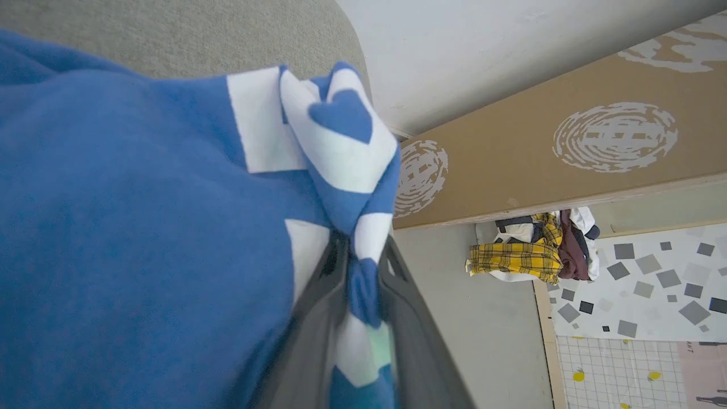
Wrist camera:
- Tell me the distance between the camera and the spot at pixel 368,28.
- 44.2 cm
- Let me know the depth of the spot at pixel 247,14.
- 18.6 cm
- Say the depth of the spot at pixel 620,336.
- 131.6 cm
- quick check: the spot at pixel 250,54 or the spot at pixel 531,333 closer to cam?
- The spot at pixel 250,54
